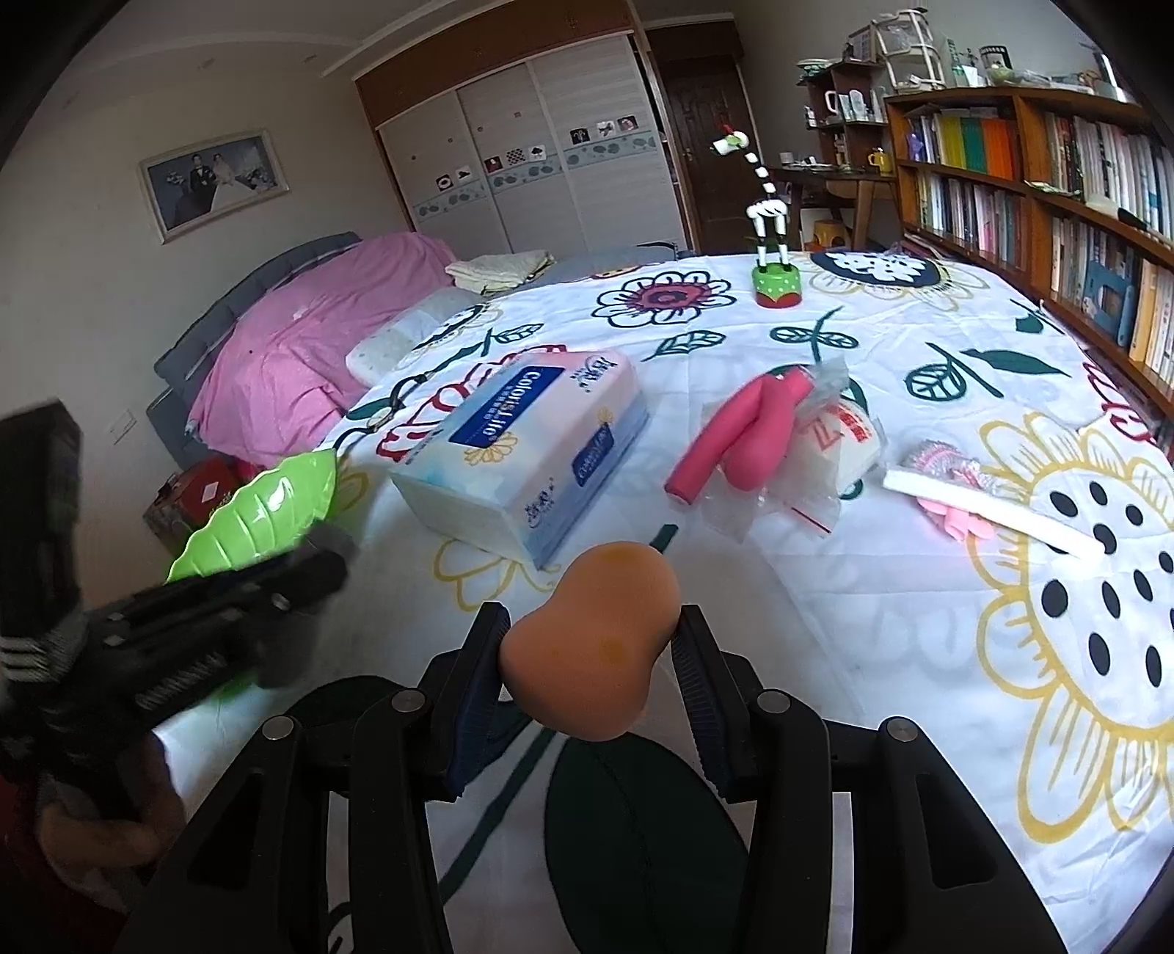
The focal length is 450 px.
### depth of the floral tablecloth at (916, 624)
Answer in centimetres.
Approx. 13.7 centimetres.

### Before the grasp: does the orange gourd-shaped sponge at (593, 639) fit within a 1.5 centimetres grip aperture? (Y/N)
N.

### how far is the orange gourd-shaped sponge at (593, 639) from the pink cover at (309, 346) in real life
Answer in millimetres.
Approx. 1611 millimetres.

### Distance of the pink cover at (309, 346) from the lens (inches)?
Approx. 50.0 inches.

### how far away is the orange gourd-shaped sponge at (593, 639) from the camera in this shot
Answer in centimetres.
Approx. 9.6 centimetres.

